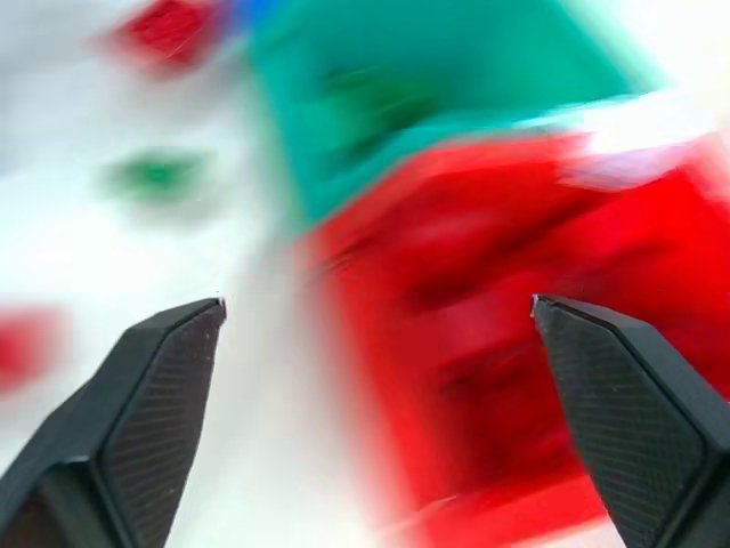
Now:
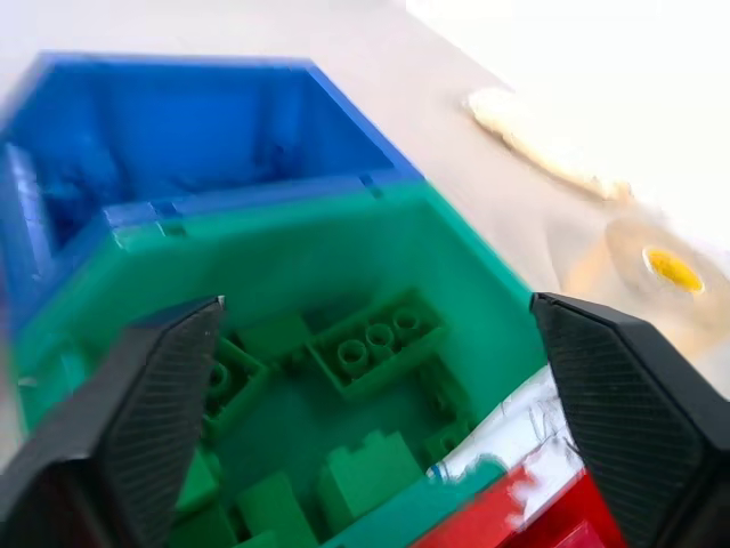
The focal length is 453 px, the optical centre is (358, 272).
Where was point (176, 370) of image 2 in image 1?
on the gripper
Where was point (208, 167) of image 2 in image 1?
out of view
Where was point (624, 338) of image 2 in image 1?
on the gripper
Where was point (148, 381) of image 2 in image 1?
on the gripper
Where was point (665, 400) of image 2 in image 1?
on the gripper
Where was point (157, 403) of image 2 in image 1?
on the gripper
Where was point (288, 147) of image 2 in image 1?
out of view
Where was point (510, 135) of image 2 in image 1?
out of view
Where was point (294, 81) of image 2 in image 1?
out of view
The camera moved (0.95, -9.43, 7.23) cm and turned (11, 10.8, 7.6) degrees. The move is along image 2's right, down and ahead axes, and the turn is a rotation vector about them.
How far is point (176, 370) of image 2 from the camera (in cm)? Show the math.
Match in image 1: it moves with the camera, so can't triangulate
Depth by eye ≈ 7.4 cm
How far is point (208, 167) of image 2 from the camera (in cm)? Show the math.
Match in image 1: out of view, so can't triangulate
Depth by eye ≈ 26.0 cm
